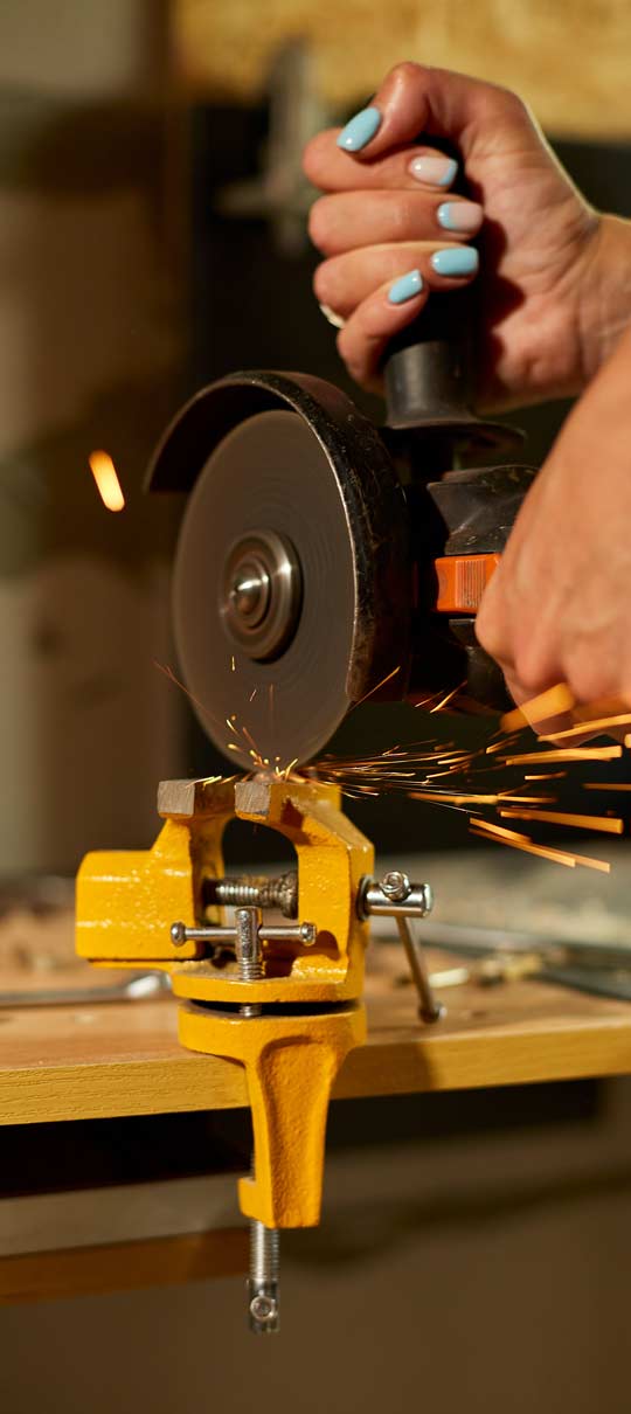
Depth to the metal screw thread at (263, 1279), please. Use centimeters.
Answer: 65.9 cm.
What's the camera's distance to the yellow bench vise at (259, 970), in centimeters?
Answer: 66.0 cm.
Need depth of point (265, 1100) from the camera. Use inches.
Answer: 25.6 in.
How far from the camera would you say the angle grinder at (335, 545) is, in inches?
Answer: 25.9 in.
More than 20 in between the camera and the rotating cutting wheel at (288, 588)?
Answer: Yes.
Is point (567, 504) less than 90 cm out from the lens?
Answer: Yes.
